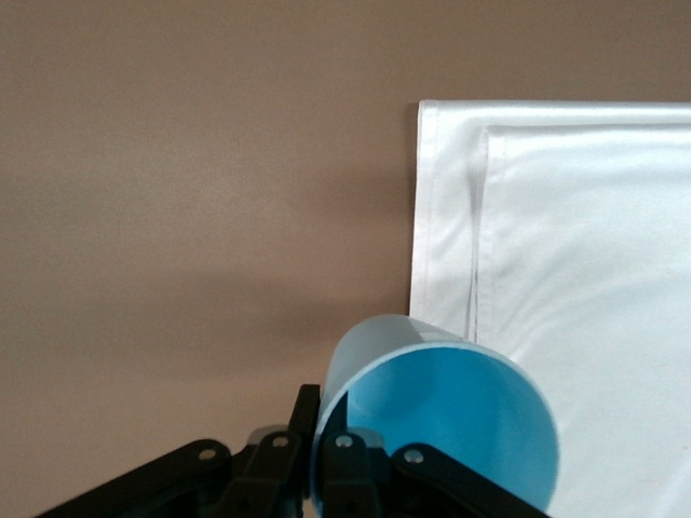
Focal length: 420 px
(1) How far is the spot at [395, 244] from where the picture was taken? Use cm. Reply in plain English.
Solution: The photo places the spot at [395, 244] at a depth of 28.3 centimetres.
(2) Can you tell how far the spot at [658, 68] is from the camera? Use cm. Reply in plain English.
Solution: The range from the camera to the spot at [658, 68] is 26.8 centimetres.
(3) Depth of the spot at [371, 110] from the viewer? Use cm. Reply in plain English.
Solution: The z-distance from the camera to the spot at [371, 110] is 26.9 centimetres.
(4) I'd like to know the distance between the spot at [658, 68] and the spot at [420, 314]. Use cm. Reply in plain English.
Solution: The segment joining the spot at [658, 68] and the spot at [420, 314] has a length of 22.1 centimetres.
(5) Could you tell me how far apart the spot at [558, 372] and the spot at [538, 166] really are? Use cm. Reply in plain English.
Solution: In the real scene, the spot at [558, 372] and the spot at [538, 166] are separated by 14.7 centimetres, point to point.
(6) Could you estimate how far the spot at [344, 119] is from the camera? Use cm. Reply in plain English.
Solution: The spot at [344, 119] is at a depth of 26.9 centimetres.
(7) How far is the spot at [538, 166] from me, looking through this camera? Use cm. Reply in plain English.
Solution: Along the camera's viewing axis, the spot at [538, 166] is 27.5 centimetres out.
